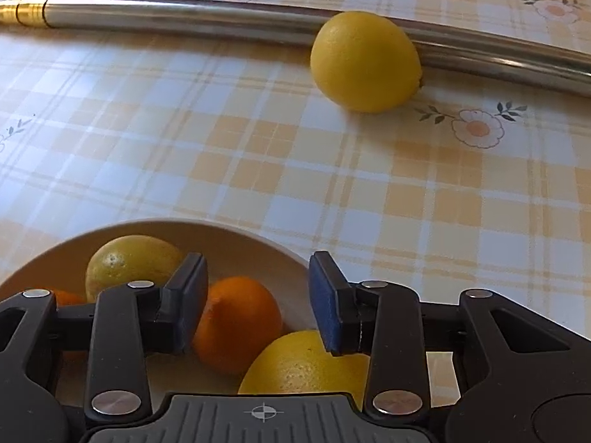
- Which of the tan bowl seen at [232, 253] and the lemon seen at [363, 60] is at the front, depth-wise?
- Weighing the tan bowl seen at [232, 253] against the lemon seen at [363, 60] for camera distance, the nearer is the tan bowl.
